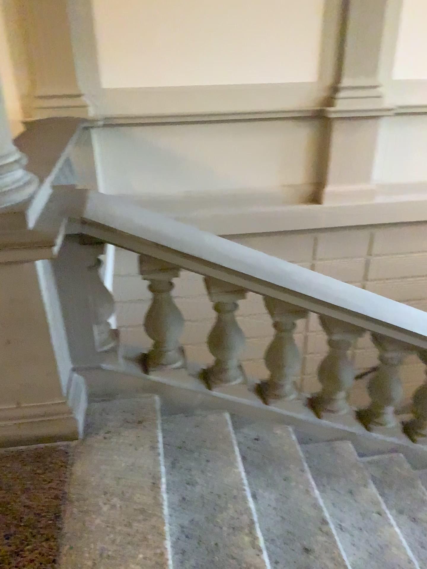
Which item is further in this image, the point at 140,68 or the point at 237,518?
the point at 140,68

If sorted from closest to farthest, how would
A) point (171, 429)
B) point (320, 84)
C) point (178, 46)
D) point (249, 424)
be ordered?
point (171, 429)
point (249, 424)
point (178, 46)
point (320, 84)

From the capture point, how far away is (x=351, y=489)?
2.26 meters

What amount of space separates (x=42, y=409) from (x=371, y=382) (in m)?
1.66

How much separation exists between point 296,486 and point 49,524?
3.52 ft

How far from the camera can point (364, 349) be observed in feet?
8.01

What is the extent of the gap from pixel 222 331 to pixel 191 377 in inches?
11.1

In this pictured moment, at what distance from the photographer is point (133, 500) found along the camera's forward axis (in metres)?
1.67

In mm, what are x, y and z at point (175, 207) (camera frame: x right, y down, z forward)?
(-353, -686, 4512)

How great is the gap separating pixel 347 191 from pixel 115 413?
3.49m

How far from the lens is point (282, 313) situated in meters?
2.20

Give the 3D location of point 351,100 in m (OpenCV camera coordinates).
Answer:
(1.28, -1.65, 4.35)

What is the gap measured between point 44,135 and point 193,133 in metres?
1.36

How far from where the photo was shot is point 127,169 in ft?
14.4

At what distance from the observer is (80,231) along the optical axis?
71.0 inches

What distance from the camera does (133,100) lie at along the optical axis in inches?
163

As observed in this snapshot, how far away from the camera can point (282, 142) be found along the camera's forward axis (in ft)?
14.8

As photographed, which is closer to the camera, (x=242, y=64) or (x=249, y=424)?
(x=249, y=424)

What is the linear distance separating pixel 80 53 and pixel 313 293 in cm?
305

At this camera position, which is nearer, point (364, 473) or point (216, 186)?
point (364, 473)

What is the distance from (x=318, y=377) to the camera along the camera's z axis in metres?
2.65

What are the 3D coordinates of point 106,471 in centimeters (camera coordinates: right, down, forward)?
(-40, 73, 179)

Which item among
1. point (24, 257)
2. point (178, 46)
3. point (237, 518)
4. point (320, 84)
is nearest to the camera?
point (24, 257)
